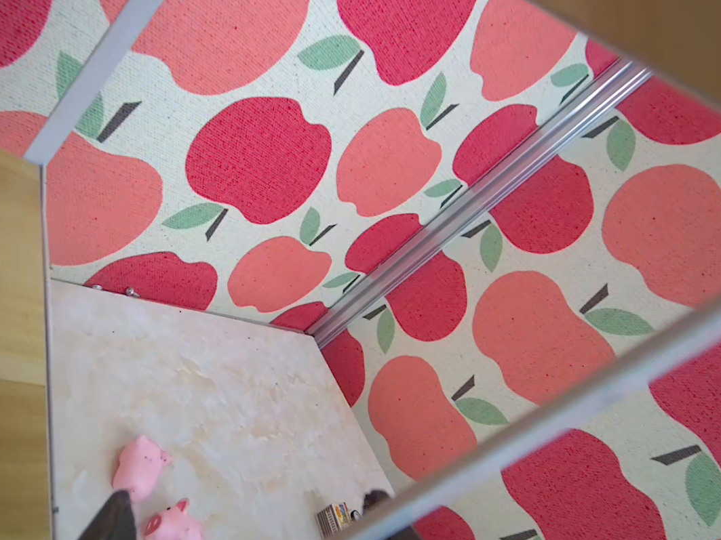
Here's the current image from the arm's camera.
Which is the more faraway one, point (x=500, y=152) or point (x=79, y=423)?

point (x=500, y=152)

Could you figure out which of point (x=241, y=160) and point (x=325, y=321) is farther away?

point (x=325, y=321)

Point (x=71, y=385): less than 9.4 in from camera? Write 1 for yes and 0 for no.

0

